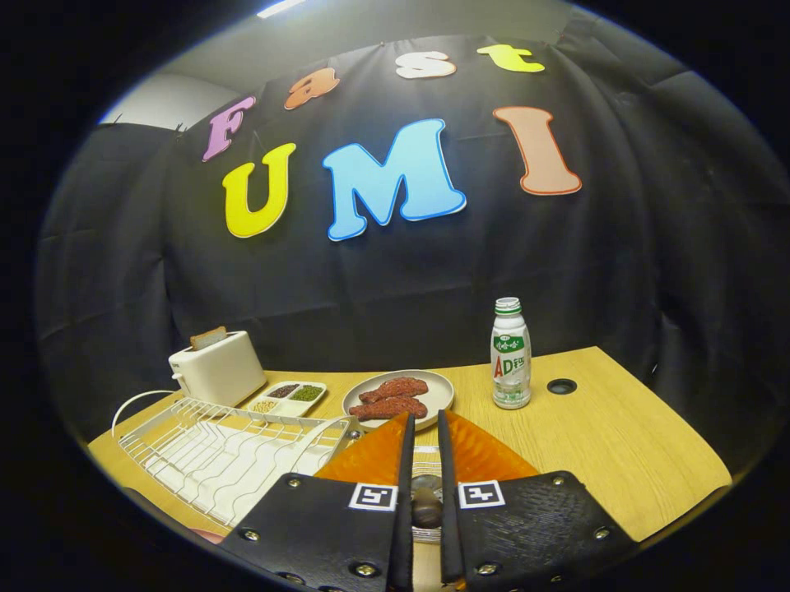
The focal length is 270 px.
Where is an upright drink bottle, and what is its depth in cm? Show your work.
Pixel: (509, 355)
Opposite edges: (490, 353), (531, 353)
Span in the image = 531 - 490 = 41 px
True span ≈ 5.9 cm
Distance from the camera = focal length * true span / span in the image = 270 * 5.9 / 41 = 38.9 cm
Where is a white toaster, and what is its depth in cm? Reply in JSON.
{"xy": [219, 368], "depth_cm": 43.0}
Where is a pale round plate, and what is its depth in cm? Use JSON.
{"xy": [435, 395], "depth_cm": 45.9}
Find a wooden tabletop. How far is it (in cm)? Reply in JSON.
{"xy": [616, 444], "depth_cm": 22.8}
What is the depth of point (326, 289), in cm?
62.6
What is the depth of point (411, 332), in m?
0.61
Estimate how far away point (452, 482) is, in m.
0.07
